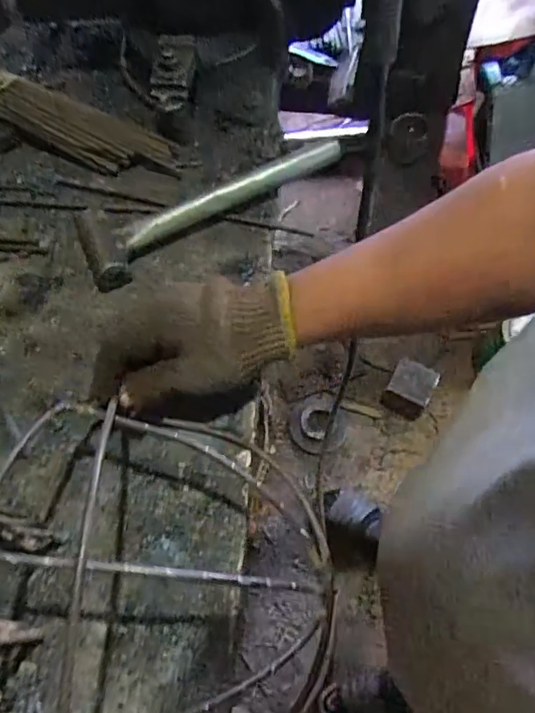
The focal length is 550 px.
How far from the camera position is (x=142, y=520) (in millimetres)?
384

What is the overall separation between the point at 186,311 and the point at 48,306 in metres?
0.169

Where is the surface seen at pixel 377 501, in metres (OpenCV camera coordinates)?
(0.244, 0.322, 1.215)

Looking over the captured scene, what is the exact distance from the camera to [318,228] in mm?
1518

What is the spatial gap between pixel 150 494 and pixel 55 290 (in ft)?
0.670

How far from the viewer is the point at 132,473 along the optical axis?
0.399 m

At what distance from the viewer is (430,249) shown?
0.352 metres

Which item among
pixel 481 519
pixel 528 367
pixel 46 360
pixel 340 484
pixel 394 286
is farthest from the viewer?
pixel 340 484

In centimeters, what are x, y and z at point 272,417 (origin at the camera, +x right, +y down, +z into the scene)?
(1.2, 14.4, 129.9)

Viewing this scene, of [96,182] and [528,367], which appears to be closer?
[528,367]

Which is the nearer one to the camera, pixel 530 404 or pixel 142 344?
pixel 530 404

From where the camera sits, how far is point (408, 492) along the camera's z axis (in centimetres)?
34.5

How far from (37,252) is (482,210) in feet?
1.248

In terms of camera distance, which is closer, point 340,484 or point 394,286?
point 394,286

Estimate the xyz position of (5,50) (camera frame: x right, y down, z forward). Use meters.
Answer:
(-0.282, -0.329, 0.588)

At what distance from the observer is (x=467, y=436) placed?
0.313 meters

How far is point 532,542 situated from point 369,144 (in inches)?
51.71

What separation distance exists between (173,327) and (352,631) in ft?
3.301

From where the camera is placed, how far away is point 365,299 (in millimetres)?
372

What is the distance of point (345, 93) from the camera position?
49.26 inches

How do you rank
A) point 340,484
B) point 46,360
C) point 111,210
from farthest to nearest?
1. point 340,484
2. point 111,210
3. point 46,360

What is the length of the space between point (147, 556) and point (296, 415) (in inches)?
37.37

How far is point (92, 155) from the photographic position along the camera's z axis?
532 millimetres
